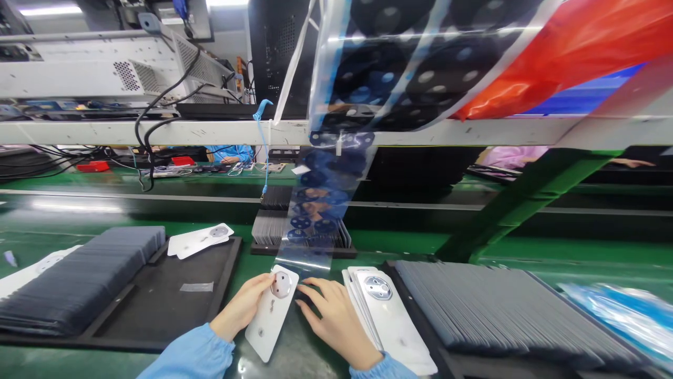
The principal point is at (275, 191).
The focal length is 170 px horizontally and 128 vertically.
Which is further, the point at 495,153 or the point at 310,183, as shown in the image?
the point at 495,153

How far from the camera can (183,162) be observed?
50.53 inches

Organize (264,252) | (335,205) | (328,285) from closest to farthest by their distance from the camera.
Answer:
1. (328,285)
2. (335,205)
3. (264,252)

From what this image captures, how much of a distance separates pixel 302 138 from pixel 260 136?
0.074m

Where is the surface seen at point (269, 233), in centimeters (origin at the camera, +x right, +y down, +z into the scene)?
(-1.6, 16.0, 49.0)

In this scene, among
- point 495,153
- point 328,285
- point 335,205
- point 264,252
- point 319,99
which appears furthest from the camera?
point 495,153

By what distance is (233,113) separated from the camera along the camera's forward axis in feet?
0.999

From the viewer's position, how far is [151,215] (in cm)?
153.5

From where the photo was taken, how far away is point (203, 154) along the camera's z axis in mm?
1900

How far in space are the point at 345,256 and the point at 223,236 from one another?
0.369 m

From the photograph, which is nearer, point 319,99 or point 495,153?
point 319,99

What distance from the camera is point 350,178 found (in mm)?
322

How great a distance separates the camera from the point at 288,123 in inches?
11.01

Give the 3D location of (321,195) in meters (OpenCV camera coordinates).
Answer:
(0.099, 0.009, 0.354)

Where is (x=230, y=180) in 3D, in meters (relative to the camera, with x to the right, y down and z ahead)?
(-0.312, -0.102, 1.175)

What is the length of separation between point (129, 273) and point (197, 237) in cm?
18.0

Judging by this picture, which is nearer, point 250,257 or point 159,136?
point 159,136

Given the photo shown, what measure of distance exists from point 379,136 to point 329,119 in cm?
15.4

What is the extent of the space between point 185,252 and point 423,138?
63.5 cm

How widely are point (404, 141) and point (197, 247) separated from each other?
0.585 metres

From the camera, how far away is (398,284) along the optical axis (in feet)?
1.263

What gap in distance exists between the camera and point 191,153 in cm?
182.6

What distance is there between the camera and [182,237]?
53.0cm
